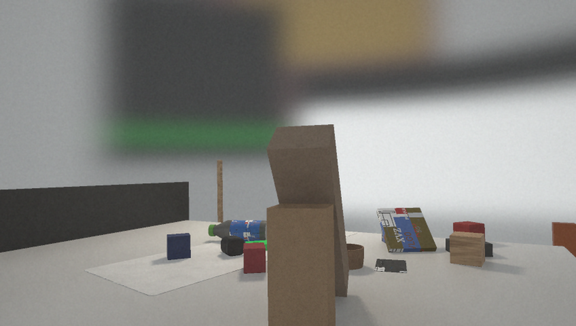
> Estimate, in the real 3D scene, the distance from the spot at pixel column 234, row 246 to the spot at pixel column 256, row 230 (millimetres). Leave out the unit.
133
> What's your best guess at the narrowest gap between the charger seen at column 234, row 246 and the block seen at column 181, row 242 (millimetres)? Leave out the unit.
64
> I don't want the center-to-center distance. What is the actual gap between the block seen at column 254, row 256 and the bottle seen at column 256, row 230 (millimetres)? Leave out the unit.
196
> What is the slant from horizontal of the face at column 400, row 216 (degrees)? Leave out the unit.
42
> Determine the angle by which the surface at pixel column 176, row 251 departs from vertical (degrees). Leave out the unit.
0
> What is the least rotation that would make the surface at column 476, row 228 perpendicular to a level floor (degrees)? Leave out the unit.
1
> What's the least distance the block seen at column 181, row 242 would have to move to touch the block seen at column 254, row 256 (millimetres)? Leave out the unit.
137
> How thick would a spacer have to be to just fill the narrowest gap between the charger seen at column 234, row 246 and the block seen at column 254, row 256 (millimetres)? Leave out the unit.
82
